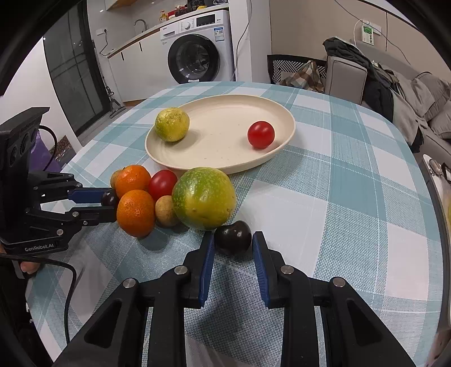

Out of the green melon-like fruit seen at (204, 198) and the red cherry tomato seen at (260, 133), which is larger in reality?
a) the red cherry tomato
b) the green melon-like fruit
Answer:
b
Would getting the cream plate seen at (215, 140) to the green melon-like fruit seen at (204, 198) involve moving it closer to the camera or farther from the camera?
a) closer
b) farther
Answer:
a
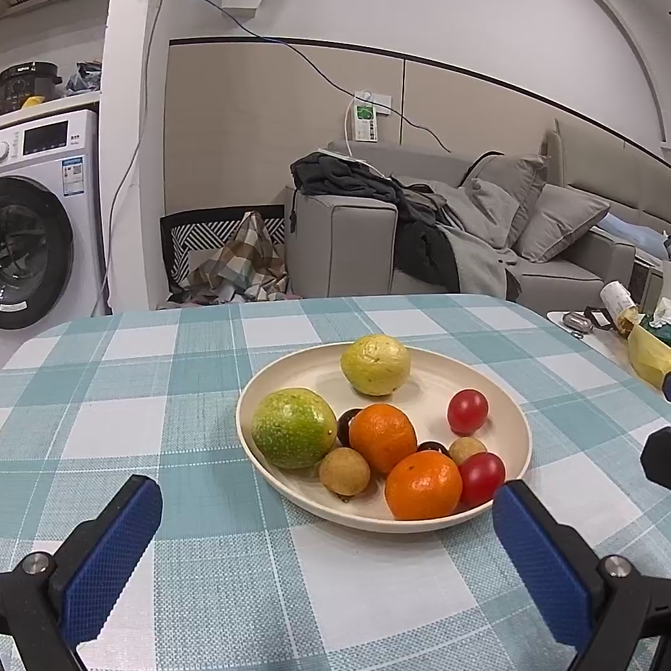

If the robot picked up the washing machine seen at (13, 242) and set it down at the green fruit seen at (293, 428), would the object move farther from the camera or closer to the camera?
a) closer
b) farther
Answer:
a
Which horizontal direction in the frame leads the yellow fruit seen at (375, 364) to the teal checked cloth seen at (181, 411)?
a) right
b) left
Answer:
b
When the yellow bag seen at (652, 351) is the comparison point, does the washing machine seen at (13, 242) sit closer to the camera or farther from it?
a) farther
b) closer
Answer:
a
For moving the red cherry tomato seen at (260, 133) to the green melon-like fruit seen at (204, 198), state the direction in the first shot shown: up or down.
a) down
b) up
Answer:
a
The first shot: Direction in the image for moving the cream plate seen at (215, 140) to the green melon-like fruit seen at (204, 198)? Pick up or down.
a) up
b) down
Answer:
b
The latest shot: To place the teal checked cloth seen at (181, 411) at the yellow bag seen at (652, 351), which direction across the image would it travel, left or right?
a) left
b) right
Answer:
b
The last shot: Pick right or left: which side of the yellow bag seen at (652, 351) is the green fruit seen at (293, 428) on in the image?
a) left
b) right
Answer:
a
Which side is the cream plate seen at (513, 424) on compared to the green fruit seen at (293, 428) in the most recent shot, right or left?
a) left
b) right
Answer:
b
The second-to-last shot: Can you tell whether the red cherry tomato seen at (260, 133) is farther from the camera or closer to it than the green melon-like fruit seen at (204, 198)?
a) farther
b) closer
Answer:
a
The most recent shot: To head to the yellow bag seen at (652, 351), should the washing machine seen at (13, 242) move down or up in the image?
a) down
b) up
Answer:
a
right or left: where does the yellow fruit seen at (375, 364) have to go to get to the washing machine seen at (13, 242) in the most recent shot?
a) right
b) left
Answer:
b
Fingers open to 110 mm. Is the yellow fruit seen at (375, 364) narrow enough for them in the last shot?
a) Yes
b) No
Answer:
a
